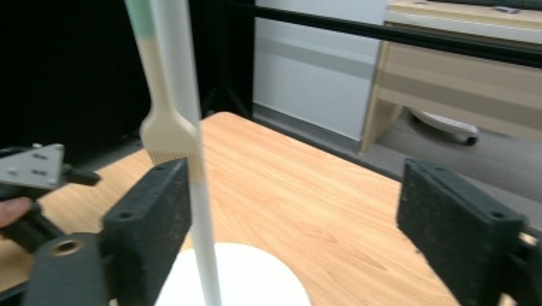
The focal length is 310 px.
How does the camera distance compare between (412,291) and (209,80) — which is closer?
(412,291)

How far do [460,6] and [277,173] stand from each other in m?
1.187

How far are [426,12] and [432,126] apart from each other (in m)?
0.892

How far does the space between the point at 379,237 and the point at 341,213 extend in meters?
0.066

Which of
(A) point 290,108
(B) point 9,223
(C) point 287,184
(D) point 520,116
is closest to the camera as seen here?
(B) point 9,223

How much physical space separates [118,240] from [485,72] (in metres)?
1.448

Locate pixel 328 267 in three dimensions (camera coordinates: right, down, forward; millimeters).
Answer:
(75, 149, 399)

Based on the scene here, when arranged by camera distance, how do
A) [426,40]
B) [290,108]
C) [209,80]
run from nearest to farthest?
[426,40], [209,80], [290,108]

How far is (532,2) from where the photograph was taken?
122.9cm

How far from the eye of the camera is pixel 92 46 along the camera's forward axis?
4.623 ft

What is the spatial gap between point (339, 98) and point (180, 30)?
1543 millimetres

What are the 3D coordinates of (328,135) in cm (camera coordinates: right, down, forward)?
(32.8, -10.1, 176.8)

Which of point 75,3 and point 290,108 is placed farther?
point 290,108

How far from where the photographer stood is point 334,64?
156.3 cm

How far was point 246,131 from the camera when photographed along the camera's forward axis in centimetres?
68.5

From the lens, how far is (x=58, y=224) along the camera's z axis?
44.9 cm

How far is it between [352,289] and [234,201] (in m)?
0.220

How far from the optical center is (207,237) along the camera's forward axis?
238 mm

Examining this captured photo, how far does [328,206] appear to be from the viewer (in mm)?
493

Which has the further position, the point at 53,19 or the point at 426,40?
the point at 53,19

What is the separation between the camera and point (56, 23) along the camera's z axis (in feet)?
4.148

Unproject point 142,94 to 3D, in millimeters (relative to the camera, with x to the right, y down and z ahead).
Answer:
(-714, -327, 1711)

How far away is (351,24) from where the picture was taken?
3.691 ft
